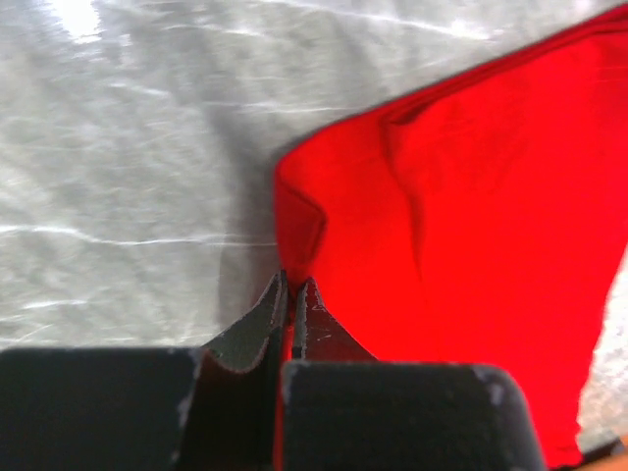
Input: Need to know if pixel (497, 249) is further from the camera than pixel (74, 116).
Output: Yes
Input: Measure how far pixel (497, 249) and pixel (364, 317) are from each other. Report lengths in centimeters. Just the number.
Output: 9.3
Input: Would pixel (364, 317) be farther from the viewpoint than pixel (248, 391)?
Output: Yes
